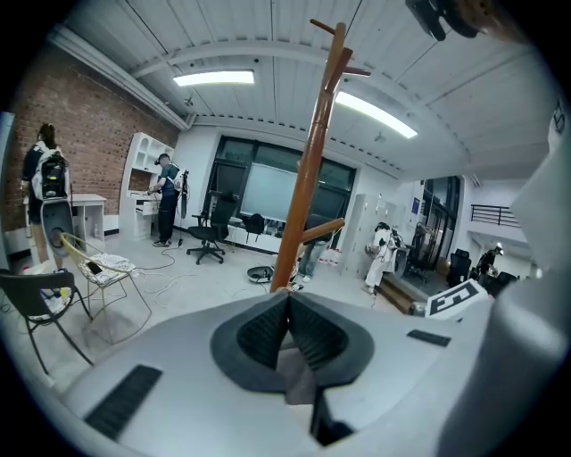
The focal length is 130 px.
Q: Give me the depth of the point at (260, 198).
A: Maybe 296.6cm.
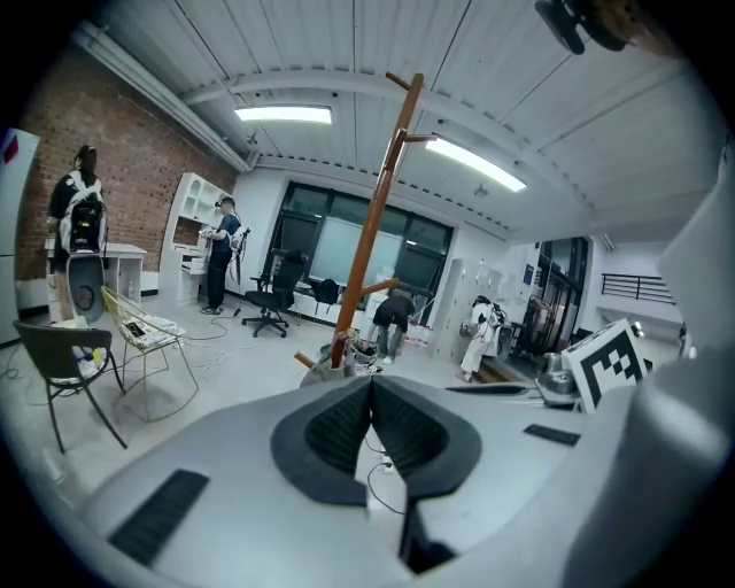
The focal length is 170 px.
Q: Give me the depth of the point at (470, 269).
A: Maybe 249.9cm.
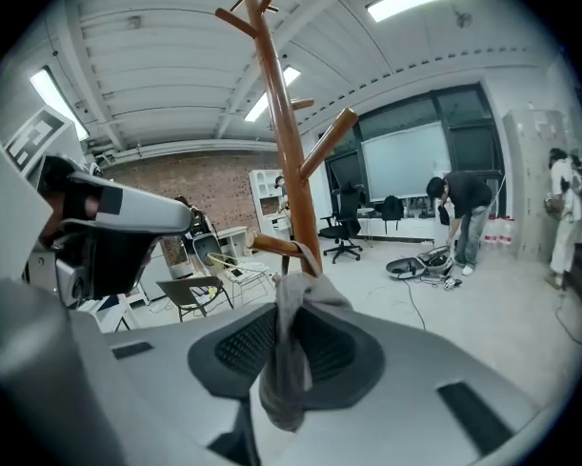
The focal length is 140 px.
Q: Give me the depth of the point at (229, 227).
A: Maybe 278.7cm.
